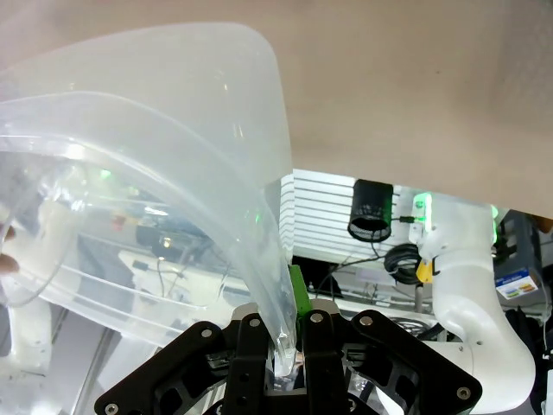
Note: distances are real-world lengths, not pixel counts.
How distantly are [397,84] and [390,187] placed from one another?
0.324 meters

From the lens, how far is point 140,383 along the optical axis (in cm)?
7.8

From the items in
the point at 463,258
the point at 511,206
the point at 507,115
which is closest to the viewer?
the point at 507,115

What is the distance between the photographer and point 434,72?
0.250 m

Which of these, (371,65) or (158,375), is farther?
(371,65)

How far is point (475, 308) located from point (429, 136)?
0.861ft

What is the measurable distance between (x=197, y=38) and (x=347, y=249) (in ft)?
2.145

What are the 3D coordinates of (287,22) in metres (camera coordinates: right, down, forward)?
(0.010, -0.175, 0.251)

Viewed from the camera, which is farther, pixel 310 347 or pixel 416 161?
pixel 416 161

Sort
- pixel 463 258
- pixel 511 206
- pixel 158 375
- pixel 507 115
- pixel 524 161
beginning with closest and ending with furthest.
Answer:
pixel 158 375
pixel 507 115
pixel 524 161
pixel 511 206
pixel 463 258

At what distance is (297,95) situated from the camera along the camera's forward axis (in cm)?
31.5

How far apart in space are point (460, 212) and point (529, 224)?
1.418 m

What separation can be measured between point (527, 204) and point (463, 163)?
133 millimetres

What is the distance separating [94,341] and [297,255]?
9.020ft

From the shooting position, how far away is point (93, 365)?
94.22 inches

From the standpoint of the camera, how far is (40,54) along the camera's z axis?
308 mm

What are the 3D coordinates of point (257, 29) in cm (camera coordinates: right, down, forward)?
(-1.8, -17.1, 25.7)

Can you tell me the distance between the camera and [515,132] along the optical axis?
0.867ft

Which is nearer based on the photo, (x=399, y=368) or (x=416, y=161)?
(x=399, y=368)

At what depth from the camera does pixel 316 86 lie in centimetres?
30.1

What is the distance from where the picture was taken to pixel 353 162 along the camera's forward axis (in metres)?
0.374

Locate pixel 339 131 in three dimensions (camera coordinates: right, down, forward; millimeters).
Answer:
(70, -93, 342)

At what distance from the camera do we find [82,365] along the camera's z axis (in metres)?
2.345
